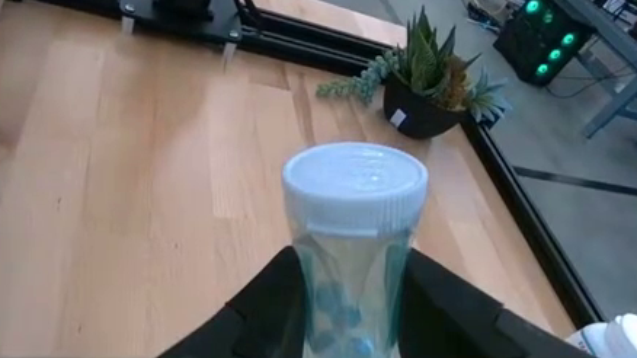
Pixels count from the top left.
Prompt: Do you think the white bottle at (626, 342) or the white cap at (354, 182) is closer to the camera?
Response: The closer one is the white cap.

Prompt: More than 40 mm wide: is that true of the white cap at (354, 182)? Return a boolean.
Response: false

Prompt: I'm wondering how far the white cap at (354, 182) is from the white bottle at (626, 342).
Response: About 34.2 cm.

